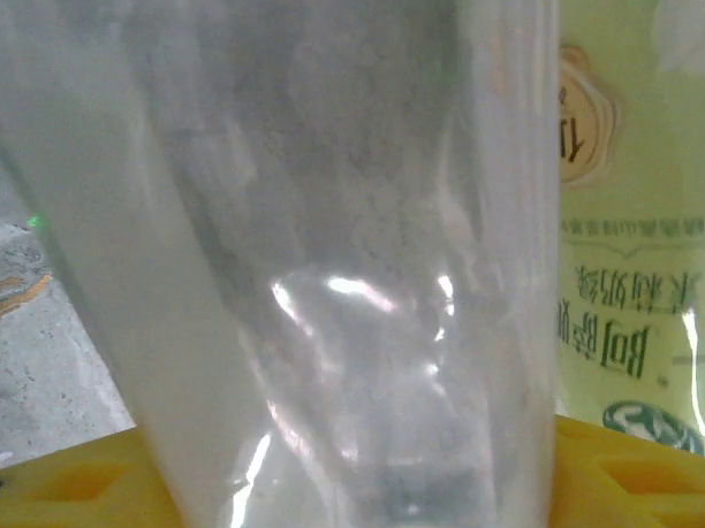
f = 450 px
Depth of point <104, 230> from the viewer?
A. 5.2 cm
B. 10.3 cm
B.
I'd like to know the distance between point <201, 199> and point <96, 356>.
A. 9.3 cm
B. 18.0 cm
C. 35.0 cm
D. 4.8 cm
D.
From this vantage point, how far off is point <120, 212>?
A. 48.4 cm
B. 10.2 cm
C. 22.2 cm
B.
